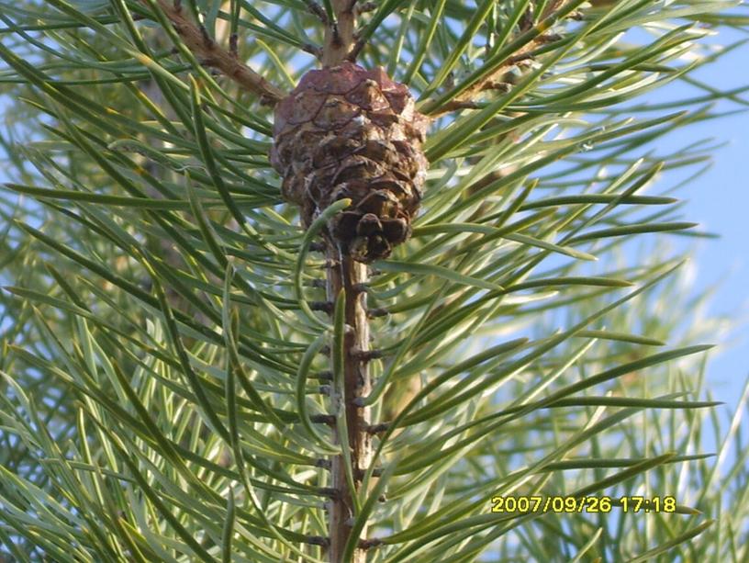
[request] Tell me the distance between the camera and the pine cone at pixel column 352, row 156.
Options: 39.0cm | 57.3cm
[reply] 39.0cm
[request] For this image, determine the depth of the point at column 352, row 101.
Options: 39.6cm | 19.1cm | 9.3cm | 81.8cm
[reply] 39.6cm
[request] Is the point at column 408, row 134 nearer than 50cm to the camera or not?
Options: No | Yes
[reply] Yes
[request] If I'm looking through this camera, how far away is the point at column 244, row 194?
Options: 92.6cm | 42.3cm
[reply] 42.3cm
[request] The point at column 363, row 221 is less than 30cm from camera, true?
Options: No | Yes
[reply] No
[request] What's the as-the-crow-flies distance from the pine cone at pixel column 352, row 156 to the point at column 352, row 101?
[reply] 1.4cm
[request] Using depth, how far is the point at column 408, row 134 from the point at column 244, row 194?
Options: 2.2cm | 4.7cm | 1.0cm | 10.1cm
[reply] 4.7cm
